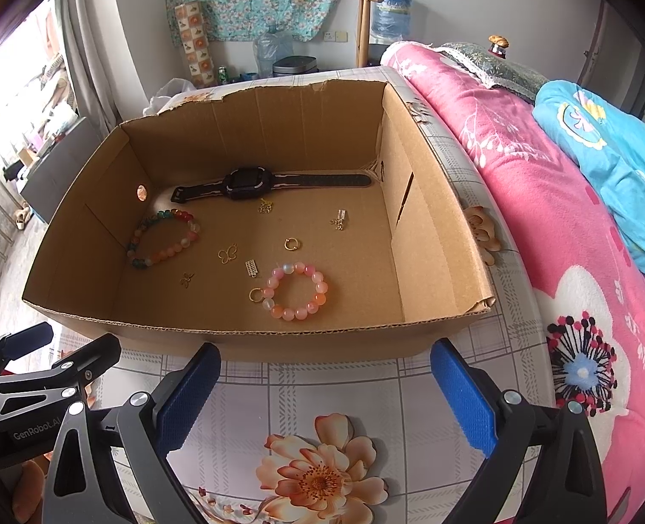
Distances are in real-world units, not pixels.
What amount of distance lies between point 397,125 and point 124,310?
0.309m

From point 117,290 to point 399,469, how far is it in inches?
12.48

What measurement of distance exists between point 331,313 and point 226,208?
16.2 cm

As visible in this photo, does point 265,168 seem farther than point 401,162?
Yes

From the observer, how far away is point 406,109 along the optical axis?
167 millimetres

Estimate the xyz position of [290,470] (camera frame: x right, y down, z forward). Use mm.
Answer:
(-24, 152, 146)

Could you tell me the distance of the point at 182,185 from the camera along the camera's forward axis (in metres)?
0.293

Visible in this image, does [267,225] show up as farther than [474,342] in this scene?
Yes

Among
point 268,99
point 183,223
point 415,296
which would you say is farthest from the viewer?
point 183,223

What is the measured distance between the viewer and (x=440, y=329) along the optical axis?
10.6 cm

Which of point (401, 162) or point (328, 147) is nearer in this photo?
point (401, 162)

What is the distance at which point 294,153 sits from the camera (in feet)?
0.893

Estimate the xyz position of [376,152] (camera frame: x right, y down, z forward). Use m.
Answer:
(0.060, -0.123, 0.274)

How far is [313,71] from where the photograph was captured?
135.7cm

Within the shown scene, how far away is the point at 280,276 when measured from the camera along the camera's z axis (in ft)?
0.720

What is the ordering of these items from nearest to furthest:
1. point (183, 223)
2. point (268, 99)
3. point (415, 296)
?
point (415, 296) → point (268, 99) → point (183, 223)

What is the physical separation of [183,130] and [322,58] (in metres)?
1.879

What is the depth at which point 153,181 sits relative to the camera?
0.284 m

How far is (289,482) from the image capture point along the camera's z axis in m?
0.141

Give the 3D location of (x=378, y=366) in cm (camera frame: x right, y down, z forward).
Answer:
(4.3, 8.0, 18.7)

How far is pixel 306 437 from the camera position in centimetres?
16.0

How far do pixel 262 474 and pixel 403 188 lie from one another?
0.247m

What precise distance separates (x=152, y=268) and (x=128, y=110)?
181.6 cm
